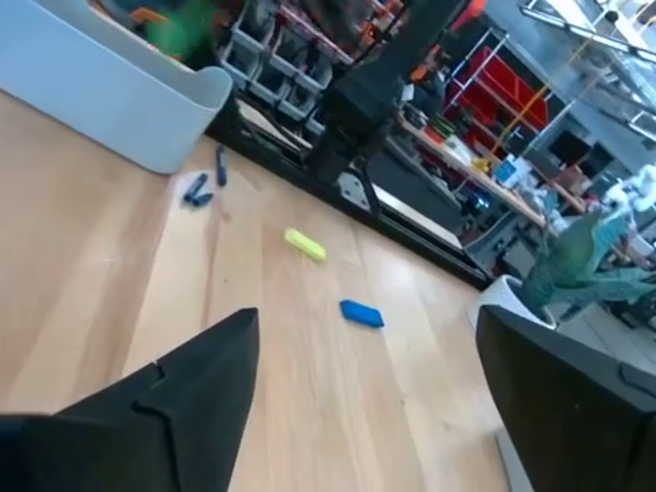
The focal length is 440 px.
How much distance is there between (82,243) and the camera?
29.2 cm

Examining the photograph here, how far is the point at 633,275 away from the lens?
0.55 m

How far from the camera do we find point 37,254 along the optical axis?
0.26 m

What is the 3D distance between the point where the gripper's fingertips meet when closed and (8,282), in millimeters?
228

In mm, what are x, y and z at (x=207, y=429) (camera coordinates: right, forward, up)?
(-20, 72, -30)

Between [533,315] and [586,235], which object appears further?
[533,315]

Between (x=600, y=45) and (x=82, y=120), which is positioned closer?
(x=82, y=120)

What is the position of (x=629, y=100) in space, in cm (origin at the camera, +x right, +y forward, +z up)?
(304.9, 445.6, 147.3)

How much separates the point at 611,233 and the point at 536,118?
4158 mm

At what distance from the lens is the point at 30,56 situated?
336 millimetres

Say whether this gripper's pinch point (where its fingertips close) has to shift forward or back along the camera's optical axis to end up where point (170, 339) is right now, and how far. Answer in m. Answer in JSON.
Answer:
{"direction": "forward", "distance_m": 0.172}

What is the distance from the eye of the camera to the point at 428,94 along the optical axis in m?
2.46

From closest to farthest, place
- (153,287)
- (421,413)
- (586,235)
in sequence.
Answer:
(153,287), (421,413), (586,235)

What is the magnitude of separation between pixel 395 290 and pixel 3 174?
0.41 metres

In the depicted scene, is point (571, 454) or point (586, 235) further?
point (586, 235)

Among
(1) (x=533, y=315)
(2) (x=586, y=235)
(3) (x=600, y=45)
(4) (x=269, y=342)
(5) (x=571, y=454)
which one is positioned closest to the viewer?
(5) (x=571, y=454)

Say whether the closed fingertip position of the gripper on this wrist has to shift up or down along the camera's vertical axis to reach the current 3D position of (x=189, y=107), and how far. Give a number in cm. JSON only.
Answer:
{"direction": "up", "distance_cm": 13.5}

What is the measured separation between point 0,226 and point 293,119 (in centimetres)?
189.8

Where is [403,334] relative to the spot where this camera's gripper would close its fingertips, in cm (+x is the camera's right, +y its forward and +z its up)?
(7.2, 36.8, -7.6)

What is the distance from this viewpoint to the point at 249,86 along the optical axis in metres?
2.00

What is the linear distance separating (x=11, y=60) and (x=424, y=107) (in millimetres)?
2369

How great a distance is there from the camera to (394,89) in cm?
53.4

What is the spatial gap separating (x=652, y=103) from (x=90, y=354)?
5.56m

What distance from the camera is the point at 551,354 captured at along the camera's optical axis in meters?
0.08

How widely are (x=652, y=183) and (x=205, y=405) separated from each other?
3912 mm

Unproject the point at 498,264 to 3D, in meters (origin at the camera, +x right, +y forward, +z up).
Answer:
(1.319, 3.432, -0.144)

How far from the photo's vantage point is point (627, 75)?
4.37 metres
